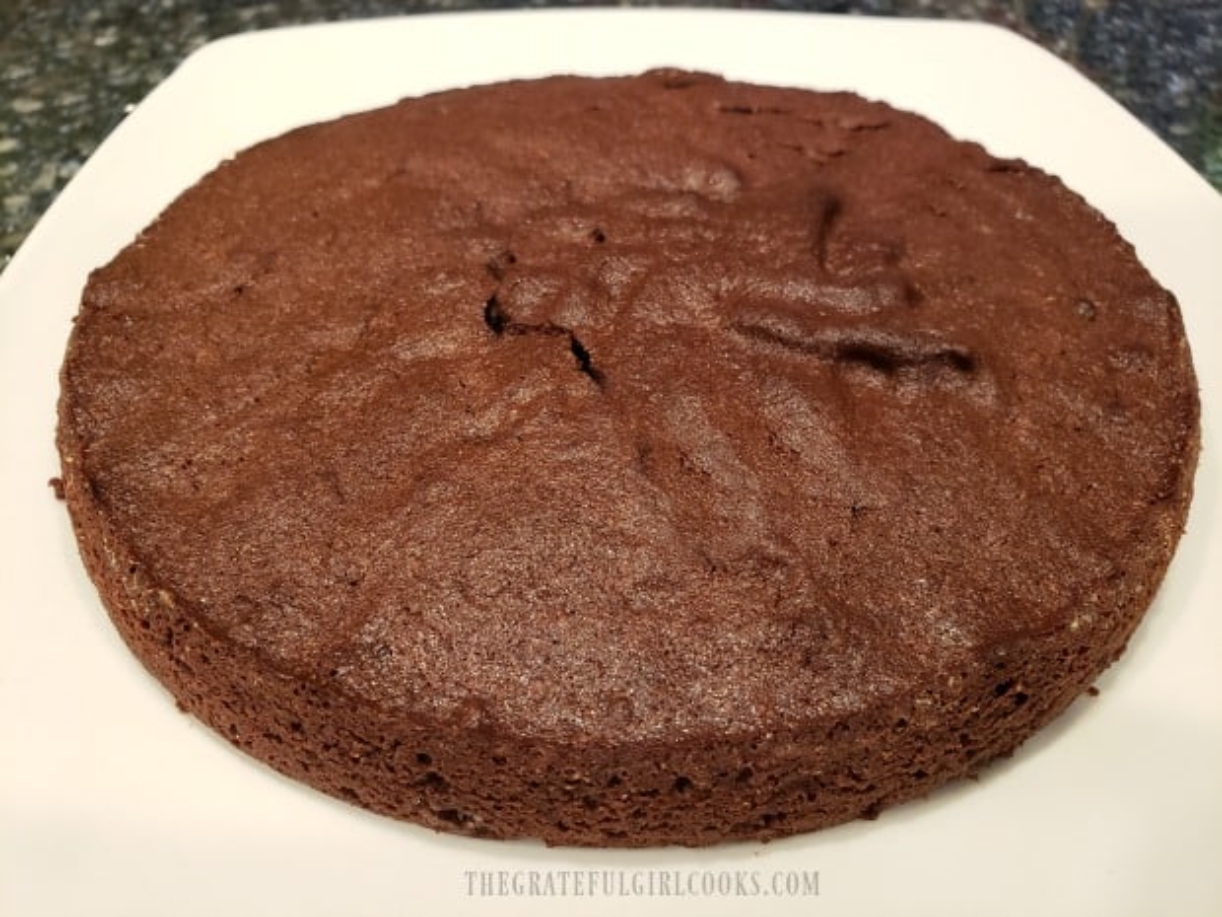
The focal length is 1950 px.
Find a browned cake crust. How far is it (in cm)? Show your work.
Pixel: (627, 458)
Edge pixels: (67, 458), (1195, 458)
Size in the image = 1195 - 67 = 1128 px
True size ~ 22.8 cm
Distance from the camera = focal length * true size / size in the image = 1950 * 22.8 / 1128 = 39.4 cm
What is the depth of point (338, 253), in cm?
43.0
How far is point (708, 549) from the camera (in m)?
0.380
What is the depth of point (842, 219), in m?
0.436
